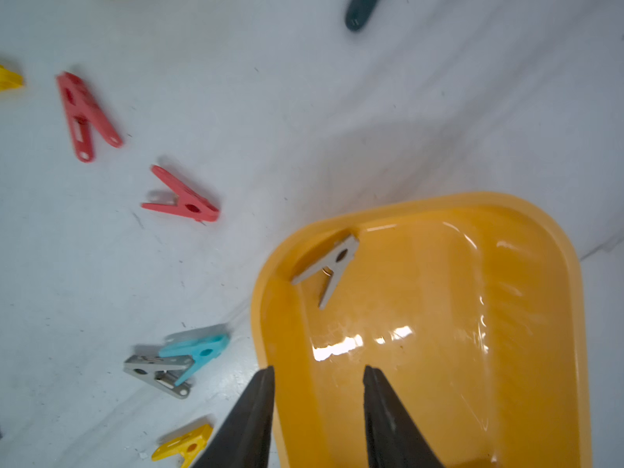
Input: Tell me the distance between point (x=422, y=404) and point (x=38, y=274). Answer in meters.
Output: 0.321
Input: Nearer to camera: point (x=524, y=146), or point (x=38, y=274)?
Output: point (x=524, y=146)
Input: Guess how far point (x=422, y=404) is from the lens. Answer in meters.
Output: 0.198
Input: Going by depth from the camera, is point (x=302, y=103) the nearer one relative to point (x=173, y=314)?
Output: yes
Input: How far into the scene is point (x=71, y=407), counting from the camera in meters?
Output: 0.236
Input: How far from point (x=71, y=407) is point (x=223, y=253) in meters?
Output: 0.196
